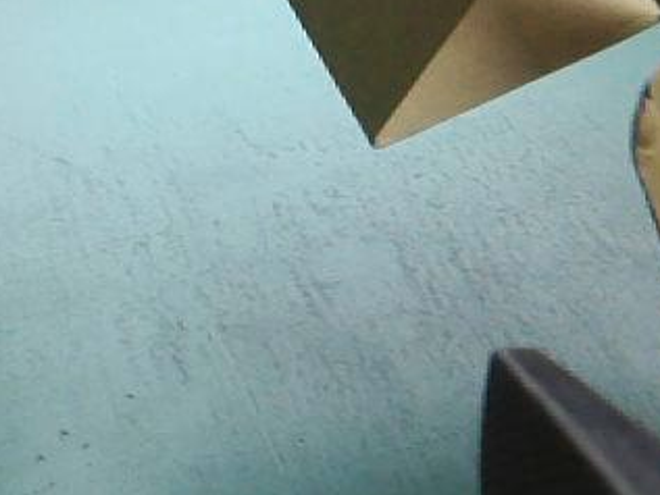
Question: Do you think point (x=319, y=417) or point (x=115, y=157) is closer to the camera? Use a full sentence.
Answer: Of point (x=319, y=417) and point (x=115, y=157), the shallower in depth is point (x=319, y=417).

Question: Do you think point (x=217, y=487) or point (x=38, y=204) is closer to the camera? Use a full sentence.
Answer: Of point (x=217, y=487) and point (x=38, y=204), the shallower in depth is point (x=217, y=487).

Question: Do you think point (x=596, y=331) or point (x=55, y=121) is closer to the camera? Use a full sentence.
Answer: Of point (x=596, y=331) and point (x=55, y=121), the shallower in depth is point (x=596, y=331).

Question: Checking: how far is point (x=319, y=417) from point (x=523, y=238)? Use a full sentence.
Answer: The distance from point (x=319, y=417) to point (x=523, y=238) is 0.161 m.

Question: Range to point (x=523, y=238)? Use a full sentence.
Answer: Measured from the camera, point (x=523, y=238) is 0.524 m away.

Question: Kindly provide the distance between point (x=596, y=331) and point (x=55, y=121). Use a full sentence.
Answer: The Euclidean distance from point (x=596, y=331) to point (x=55, y=121) measures 0.306 m.

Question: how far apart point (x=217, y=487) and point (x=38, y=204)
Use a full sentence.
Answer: As the crow flies, point (x=217, y=487) to point (x=38, y=204) is 0.193 m.

